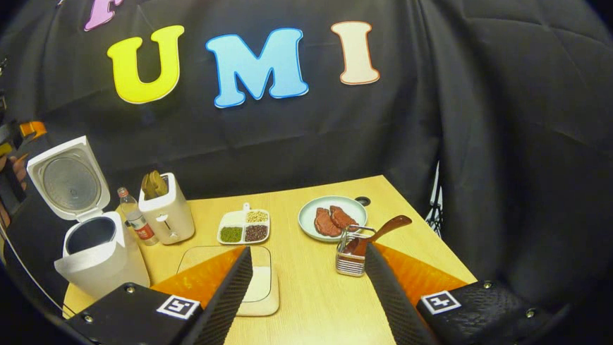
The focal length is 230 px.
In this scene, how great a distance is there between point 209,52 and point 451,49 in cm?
86.5

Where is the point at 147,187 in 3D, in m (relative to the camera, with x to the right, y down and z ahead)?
(-0.442, 0.057, 0.522)

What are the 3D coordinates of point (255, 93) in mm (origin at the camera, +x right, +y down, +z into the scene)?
(-176, -301, 714)

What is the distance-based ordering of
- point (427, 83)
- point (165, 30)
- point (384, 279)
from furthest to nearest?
point (427, 83), point (165, 30), point (384, 279)

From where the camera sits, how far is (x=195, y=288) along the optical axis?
0.287 ft

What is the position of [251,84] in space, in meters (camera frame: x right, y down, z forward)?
(-0.186, -0.333, 0.695)

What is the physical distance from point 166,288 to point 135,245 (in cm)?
57.1

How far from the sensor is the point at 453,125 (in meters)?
0.700

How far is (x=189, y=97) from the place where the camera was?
0.657 metres

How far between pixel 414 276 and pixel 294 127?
29.72 inches

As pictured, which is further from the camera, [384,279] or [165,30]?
[165,30]

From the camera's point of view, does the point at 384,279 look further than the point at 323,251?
No

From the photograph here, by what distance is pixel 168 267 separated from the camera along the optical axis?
47.9 centimetres

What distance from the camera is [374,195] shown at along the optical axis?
0.735m

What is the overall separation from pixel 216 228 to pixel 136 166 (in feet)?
1.494

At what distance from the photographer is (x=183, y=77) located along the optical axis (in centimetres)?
61.8

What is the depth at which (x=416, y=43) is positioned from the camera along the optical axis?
69.7 centimetres

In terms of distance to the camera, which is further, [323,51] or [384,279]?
[323,51]

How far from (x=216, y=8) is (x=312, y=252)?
2.961ft

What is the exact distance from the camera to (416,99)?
80.7 cm

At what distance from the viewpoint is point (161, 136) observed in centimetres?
69.1

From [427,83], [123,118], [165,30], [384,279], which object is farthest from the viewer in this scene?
[427,83]

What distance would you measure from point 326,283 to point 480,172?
680mm
